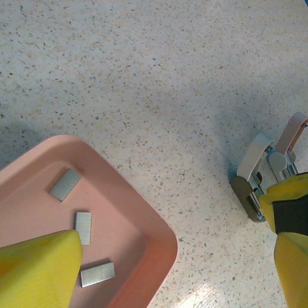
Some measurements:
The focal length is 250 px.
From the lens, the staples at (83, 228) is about 20.4 centimeters away.
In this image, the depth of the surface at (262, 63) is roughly 40.0 centimeters.
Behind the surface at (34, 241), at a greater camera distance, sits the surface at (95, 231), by 12.7 centimeters.
